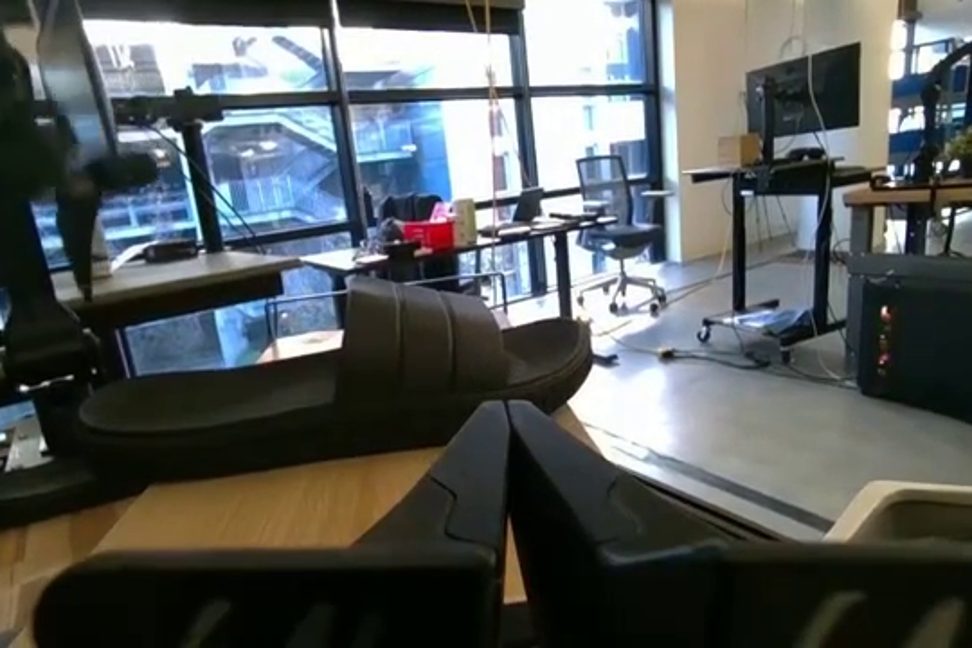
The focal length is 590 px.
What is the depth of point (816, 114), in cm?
295.3
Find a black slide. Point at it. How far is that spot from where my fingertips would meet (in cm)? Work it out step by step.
Where the fingertips would meet: at (513, 426), depth ≈ 10.9 cm
Black slide: at (375, 396), depth ≈ 25.0 cm
Forward = object depth − fingertip depth = 25.0 − 10.9 = 14.1 cm
Right of the fingertips ≈ -4.5 cm
Down from the fingertips ≈ 1.1 cm
Total distance = √(forward² + right² + down²) = √(14.1² + (-4.5)² + 1.1²) = 14.8 cm
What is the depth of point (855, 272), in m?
2.654
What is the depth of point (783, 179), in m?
2.912
